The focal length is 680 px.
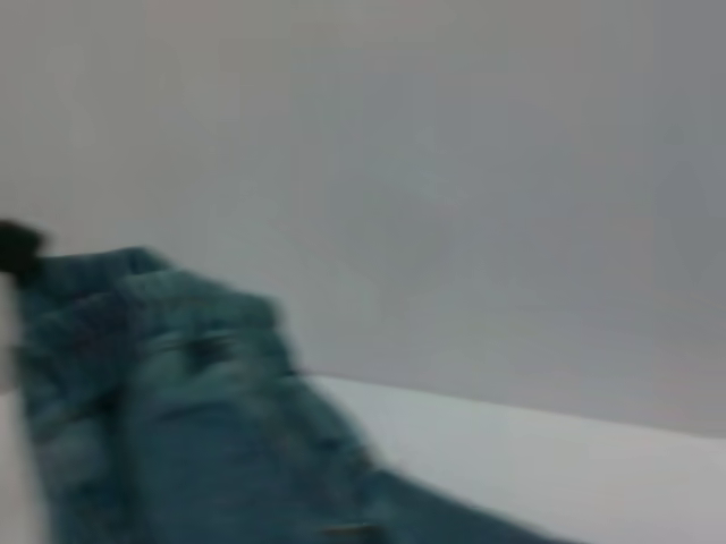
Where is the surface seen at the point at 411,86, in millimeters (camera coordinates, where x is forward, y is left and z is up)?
(388, -23, 105)

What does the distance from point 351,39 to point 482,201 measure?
0.120m

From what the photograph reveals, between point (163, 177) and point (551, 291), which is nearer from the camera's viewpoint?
point (551, 291)

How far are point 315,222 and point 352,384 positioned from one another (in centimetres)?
12.9

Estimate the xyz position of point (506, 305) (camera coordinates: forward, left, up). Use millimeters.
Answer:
(413, -82, -19)

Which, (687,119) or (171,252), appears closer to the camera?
(687,119)

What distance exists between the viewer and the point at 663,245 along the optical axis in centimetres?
34.5

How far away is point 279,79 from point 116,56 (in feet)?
0.484

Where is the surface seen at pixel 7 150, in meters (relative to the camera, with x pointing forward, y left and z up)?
(0.632, 0.331, 0.113)

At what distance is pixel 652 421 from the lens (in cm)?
38.8

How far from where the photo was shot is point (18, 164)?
63.3cm

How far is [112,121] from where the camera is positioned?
531 mm

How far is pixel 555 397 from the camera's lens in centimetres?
42.0

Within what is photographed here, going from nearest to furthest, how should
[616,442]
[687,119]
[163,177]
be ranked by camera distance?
[687,119] < [616,442] < [163,177]

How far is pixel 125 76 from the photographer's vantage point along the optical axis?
503 mm

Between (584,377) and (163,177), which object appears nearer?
(584,377)

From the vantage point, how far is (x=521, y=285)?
402 mm

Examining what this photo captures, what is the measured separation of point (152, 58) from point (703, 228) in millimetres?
368

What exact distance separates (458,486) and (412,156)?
0.189 metres

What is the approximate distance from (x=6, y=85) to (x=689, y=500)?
59.8 centimetres

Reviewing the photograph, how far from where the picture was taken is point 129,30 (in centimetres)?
48.3

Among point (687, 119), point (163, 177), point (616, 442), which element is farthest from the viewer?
point (163, 177)

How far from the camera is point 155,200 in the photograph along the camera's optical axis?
54.3 cm
